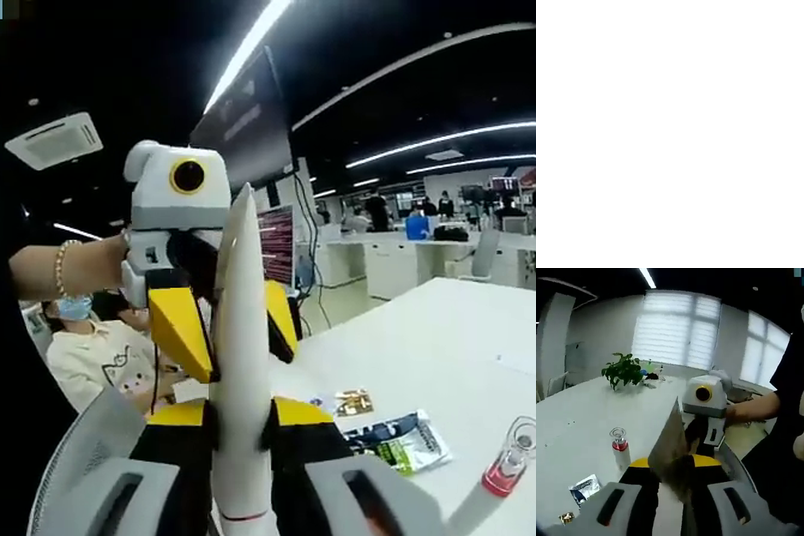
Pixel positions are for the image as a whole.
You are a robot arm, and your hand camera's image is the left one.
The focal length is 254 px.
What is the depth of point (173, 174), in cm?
16.4
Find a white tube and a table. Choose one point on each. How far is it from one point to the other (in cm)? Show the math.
White tube: pixel (239, 360), depth ≈ 9.6 cm
Table: pixel (439, 347), depth ≈ 45.6 cm
Offset in the image plane ≈ 47.7 cm
Depth offset = 45.6 - 9.6 = 36.0 cm
Straight-line distance = sqrt(offset in the image plane^2 + depth offset^2) = sqrt(47.7^2 + 36.0^2) = 59.8 cm
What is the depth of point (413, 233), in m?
2.342
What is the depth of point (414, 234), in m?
2.331
